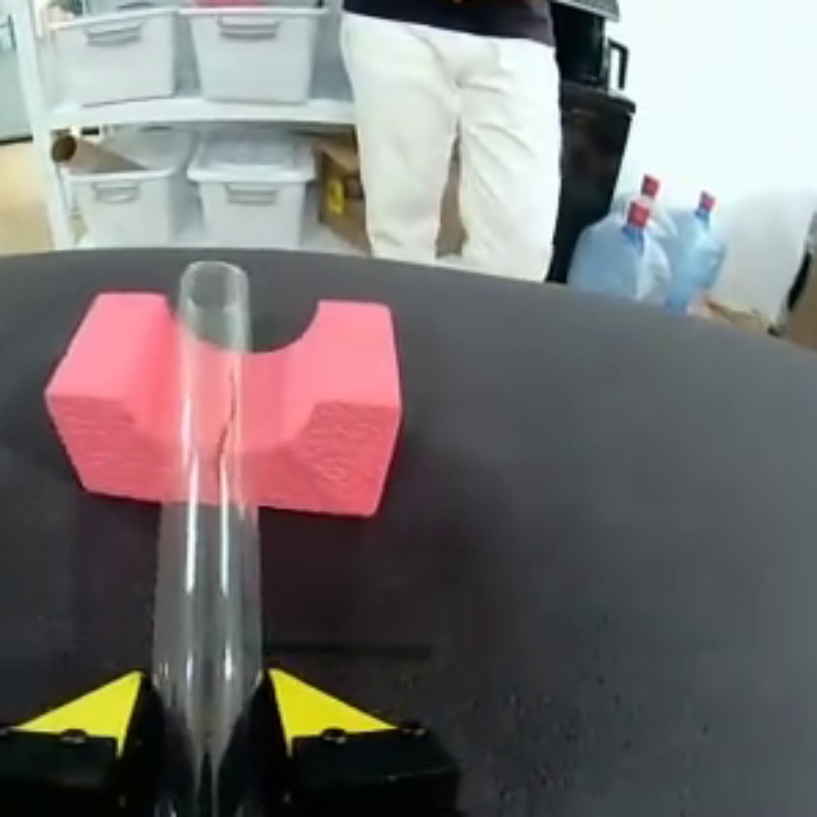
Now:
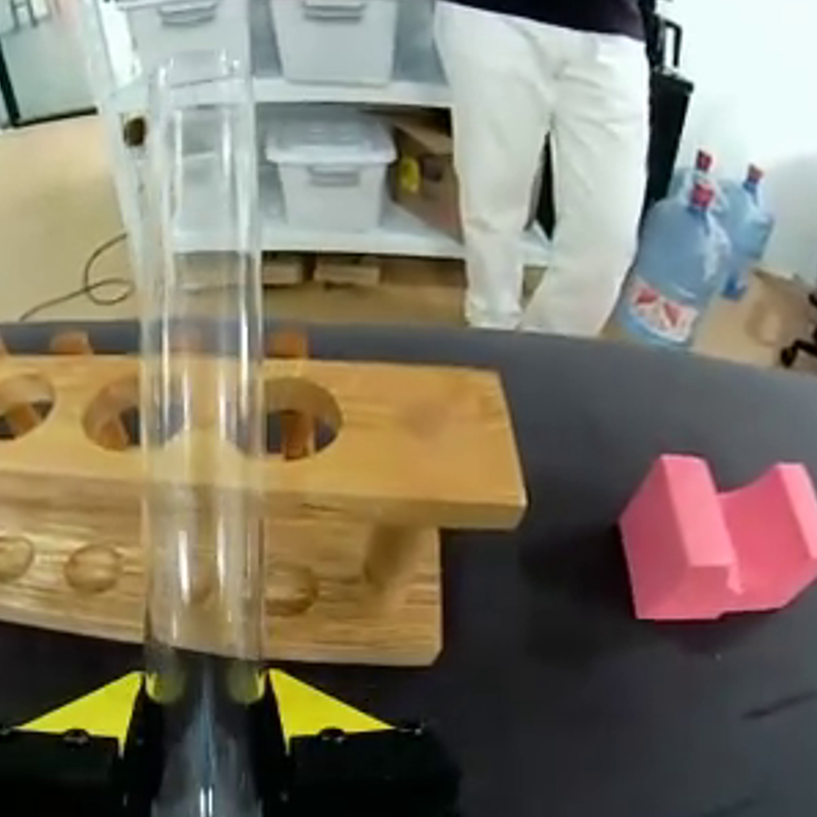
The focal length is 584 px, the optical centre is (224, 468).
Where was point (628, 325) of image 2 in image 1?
hidden
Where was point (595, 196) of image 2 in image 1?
[502, 203]
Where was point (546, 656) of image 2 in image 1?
out of view
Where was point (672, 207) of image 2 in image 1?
[606, 227]
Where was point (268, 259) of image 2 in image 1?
hidden
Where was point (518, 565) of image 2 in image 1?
out of view
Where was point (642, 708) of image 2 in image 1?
[43, 585]
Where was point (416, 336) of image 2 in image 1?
[37, 260]
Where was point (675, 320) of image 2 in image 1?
hidden
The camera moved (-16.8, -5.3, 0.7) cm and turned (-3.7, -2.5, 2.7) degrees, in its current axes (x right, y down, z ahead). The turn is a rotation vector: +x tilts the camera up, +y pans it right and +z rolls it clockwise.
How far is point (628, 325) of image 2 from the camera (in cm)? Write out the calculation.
Same point in image 1: hidden, so can't triangulate
Depth ≈ 124.8 cm
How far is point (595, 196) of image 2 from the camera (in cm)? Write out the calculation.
Same point in image 1: (502, 203)
Lens distortion: too large to triangulate
Depth ≈ 78.6 cm
